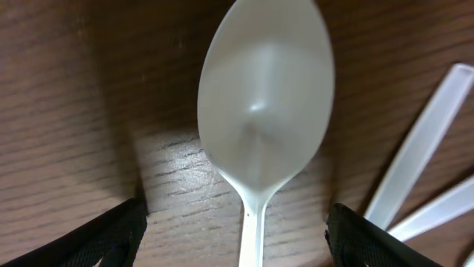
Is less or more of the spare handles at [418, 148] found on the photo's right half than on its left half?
more
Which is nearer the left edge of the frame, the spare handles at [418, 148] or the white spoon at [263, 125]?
the white spoon
